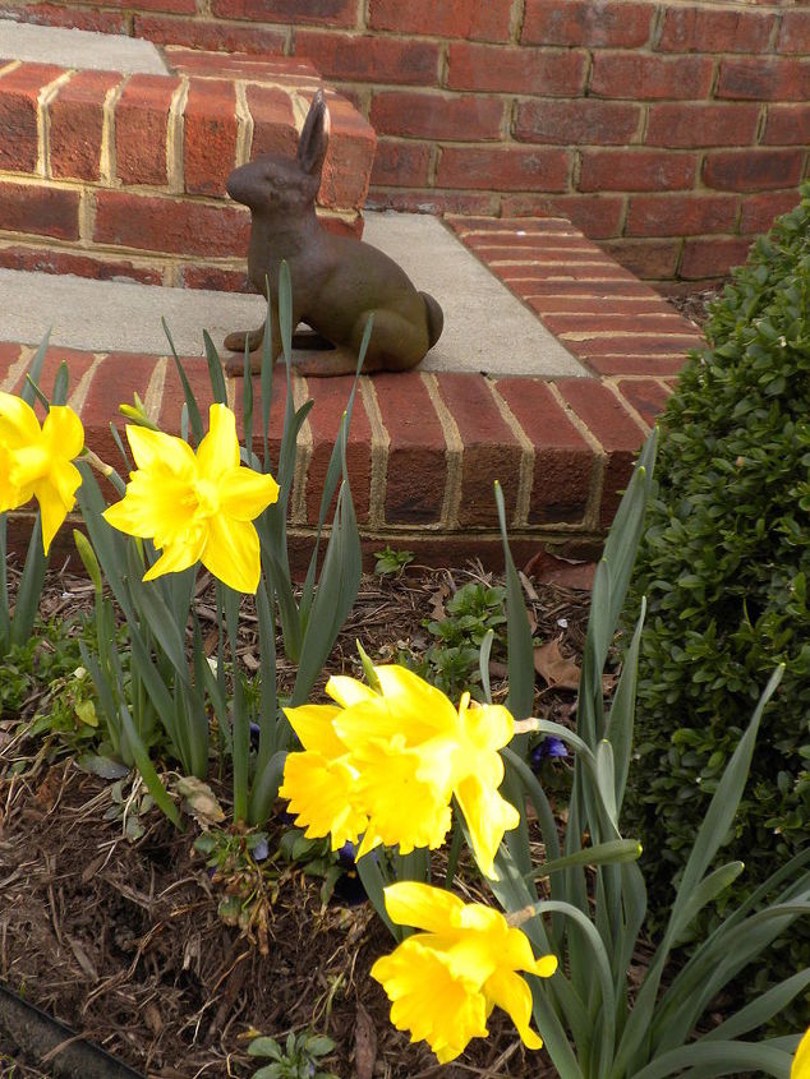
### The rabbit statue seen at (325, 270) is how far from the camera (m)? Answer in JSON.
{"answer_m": 1.76}

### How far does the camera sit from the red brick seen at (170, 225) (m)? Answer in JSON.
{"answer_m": 2.11}

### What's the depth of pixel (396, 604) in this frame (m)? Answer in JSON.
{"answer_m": 1.76}

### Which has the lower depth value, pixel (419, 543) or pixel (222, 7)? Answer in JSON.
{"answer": "pixel (419, 543)"}

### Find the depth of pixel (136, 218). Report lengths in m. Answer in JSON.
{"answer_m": 2.10}

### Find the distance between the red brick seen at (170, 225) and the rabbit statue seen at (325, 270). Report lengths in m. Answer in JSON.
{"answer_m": 0.42}

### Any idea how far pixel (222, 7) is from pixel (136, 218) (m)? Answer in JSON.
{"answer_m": 0.63}

